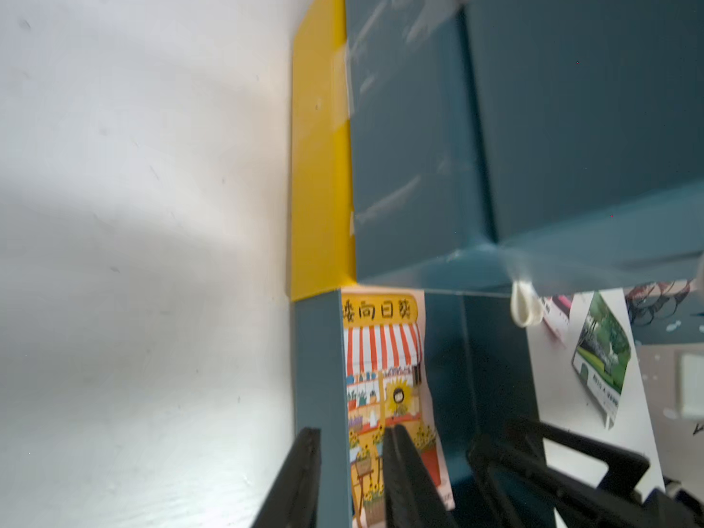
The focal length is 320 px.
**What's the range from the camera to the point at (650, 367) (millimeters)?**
627 millimeters

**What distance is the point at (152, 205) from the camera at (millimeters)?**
186 millimeters

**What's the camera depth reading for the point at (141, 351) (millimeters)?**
172 millimeters

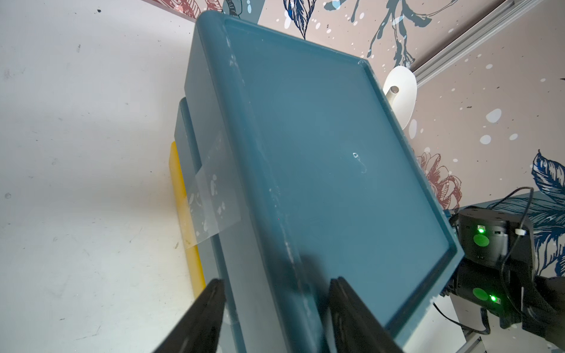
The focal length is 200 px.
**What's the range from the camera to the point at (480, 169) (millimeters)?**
581 millimeters

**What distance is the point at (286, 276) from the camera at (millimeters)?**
82 millimeters

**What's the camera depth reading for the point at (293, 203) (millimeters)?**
109 millimeters

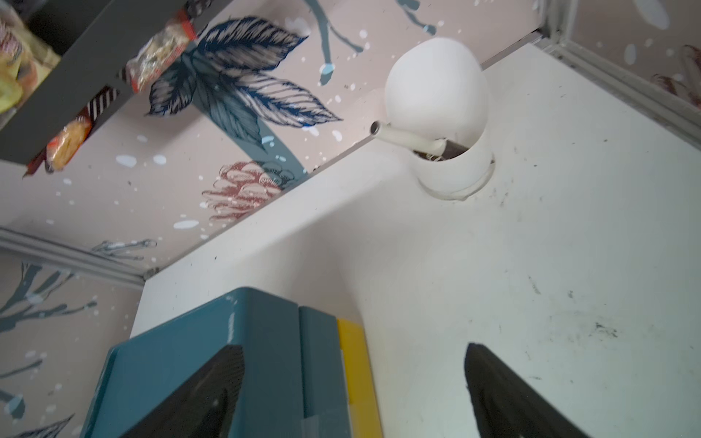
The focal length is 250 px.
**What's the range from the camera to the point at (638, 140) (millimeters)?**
312 millimeters

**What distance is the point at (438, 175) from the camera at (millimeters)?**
335 millimeters

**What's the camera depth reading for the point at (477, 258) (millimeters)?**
341 millimeters

